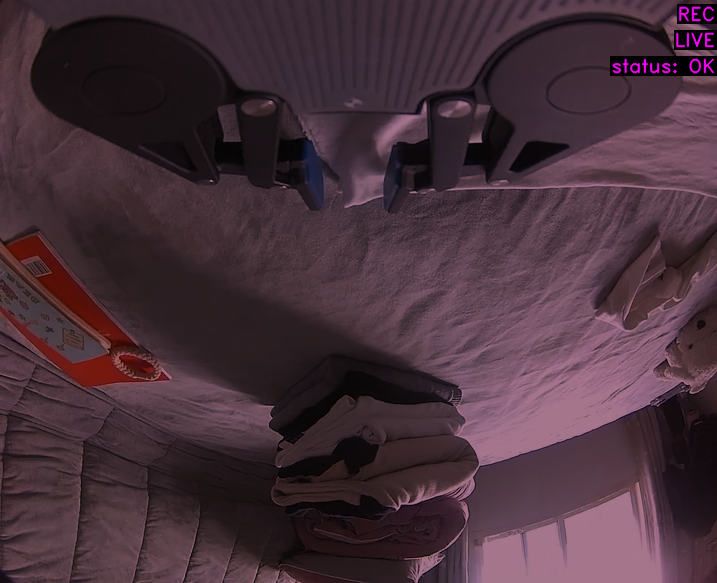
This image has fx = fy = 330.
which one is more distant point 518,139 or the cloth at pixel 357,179 the cloth at pixel 357,179
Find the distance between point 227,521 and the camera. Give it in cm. roughly 58.1 centimeters
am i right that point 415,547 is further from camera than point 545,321 yes
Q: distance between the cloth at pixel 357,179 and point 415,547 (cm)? roughly 96.7 centimeters
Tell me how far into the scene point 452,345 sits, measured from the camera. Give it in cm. roughly 32.1 centimeters
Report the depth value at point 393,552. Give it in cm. roughly 71.0 centimeters
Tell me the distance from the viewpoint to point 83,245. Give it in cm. roughly 17.5 centimeters
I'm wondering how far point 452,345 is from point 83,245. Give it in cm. roughly 33.5 centimeters
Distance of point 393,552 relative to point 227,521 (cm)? roughly 46.7 centimeters
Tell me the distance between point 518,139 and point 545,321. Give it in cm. roughly 30.0 centimeters
